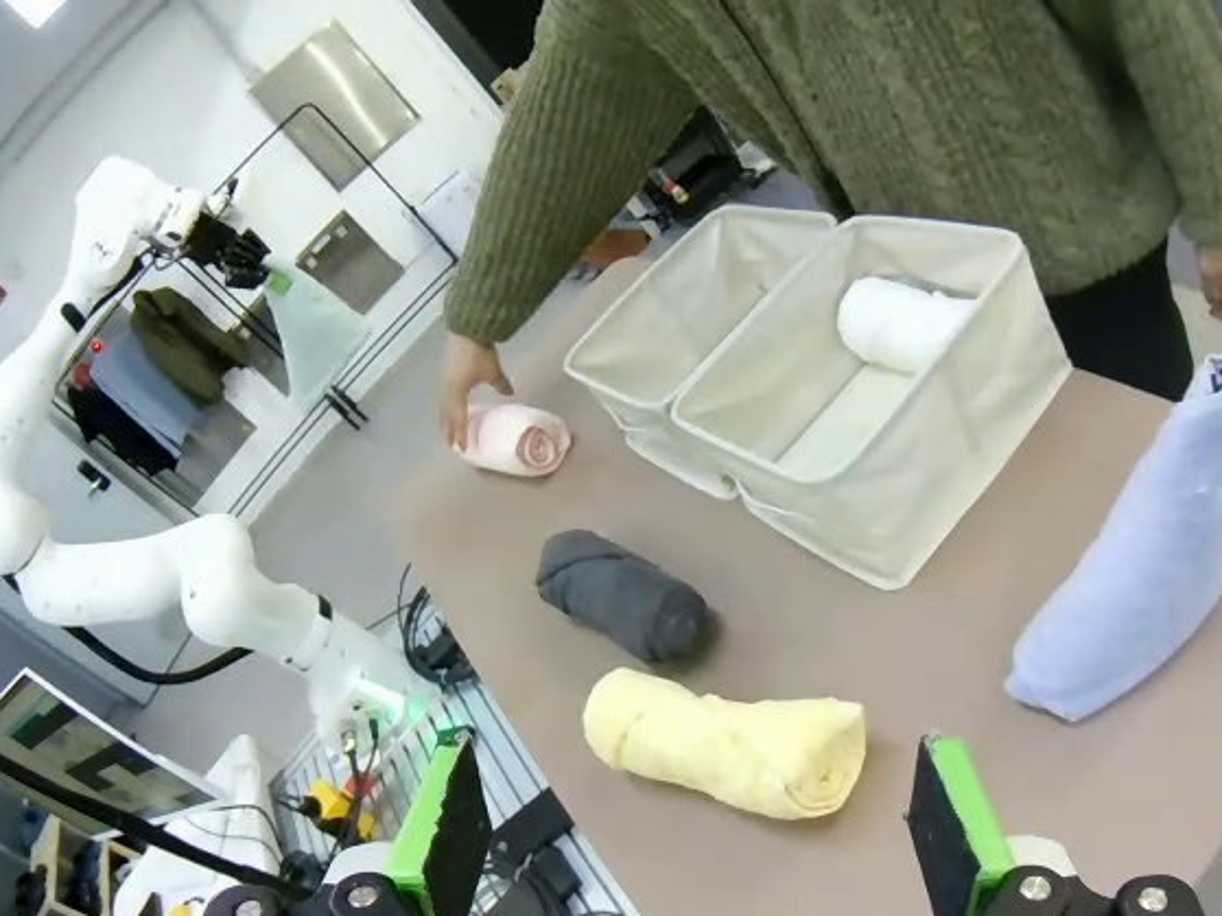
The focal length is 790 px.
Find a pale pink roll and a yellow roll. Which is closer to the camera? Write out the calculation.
Pale pink roll: at (512, 438), depth ≈ 96.2 cm
Yellow roll: at (783, 759), depth ≈ 50.0 cm
Compare the depths: 50.0 < 96.2
Answer: yellow roll
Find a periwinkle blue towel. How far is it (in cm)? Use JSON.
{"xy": [1148, 580], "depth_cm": 41.5}
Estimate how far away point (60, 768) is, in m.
0.907
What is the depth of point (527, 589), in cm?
89.5
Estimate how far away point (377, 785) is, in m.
1.055
